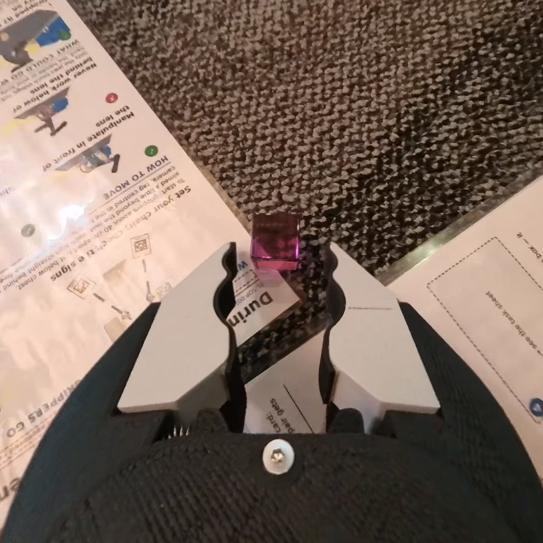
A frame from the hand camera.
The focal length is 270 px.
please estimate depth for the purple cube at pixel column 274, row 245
5.4 in.
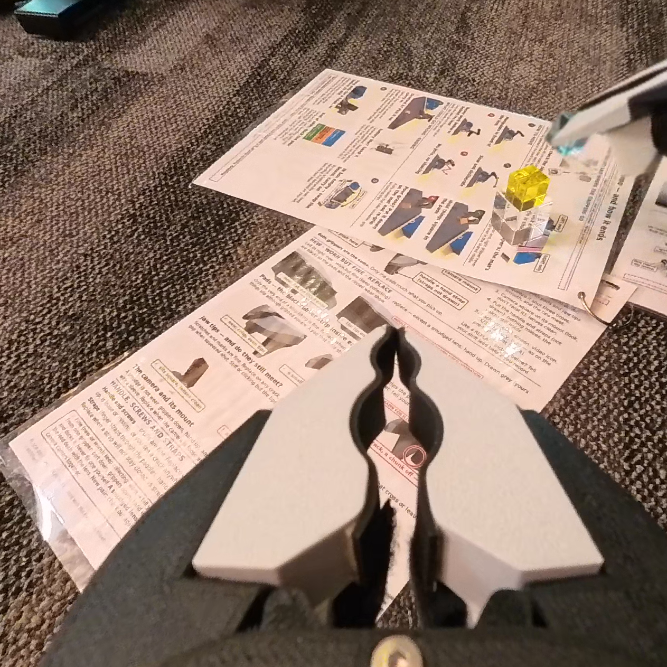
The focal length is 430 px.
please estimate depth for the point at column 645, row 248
14.5 in.
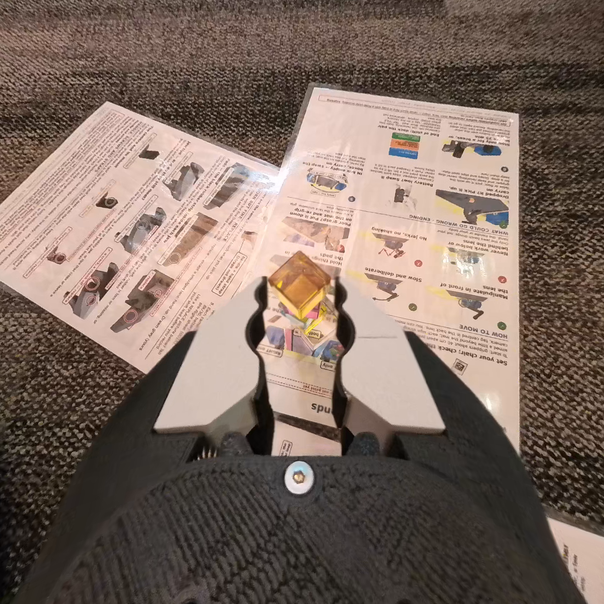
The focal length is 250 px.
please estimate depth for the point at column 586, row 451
8.7 in.
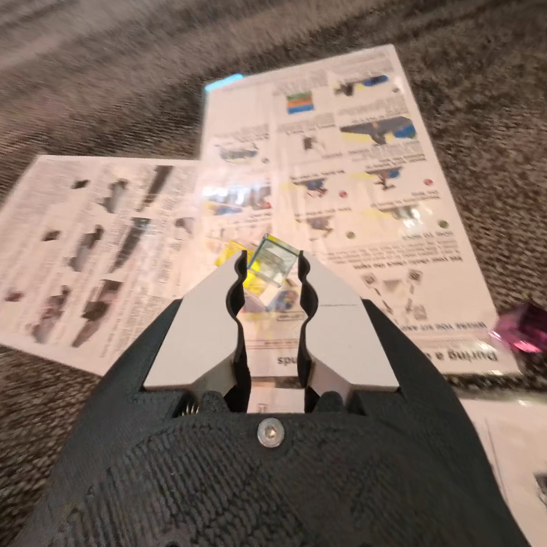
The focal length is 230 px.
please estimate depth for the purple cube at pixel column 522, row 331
6.5 in.
